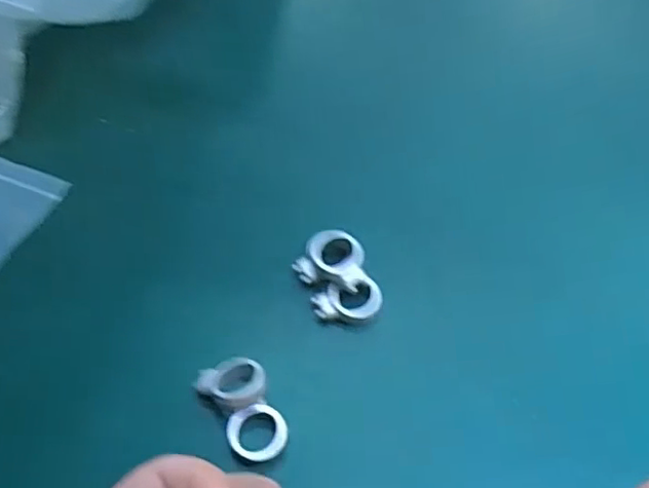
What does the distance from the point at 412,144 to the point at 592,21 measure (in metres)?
0.18

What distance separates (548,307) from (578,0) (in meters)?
0.26

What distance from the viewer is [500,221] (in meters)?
0.50

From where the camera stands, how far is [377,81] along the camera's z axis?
49.6 cm

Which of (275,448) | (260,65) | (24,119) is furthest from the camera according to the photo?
(260,65)

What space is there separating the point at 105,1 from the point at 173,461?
23.1 centimetres

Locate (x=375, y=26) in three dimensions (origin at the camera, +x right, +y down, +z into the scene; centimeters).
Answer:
(4.2, -17.6, 50.1)

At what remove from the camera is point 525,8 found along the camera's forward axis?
20.43 inches

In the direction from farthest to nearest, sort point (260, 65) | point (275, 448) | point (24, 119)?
1. point (260, 65)
2. point (24, 119)
3. point (275, 448)

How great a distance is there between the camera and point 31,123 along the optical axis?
379mm

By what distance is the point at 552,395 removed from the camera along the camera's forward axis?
46.3 centimetres

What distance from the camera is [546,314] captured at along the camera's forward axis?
1.556 feet

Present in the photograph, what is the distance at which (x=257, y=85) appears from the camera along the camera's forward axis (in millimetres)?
466

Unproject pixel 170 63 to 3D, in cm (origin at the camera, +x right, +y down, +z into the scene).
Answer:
(-10.4, -12.3, 43.2)

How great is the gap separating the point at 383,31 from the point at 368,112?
0.07 meters

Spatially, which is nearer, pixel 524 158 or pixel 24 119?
pixel 24 119

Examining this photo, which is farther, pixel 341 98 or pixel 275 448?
pixel 341 98

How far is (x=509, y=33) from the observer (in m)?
0.52

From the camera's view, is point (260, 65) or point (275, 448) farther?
point (260, 65)

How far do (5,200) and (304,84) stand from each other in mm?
227

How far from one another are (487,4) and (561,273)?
0.24 m

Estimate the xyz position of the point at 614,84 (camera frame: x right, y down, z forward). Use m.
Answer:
(0.233, -0.128, 0.485)

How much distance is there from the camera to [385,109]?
1.629ft
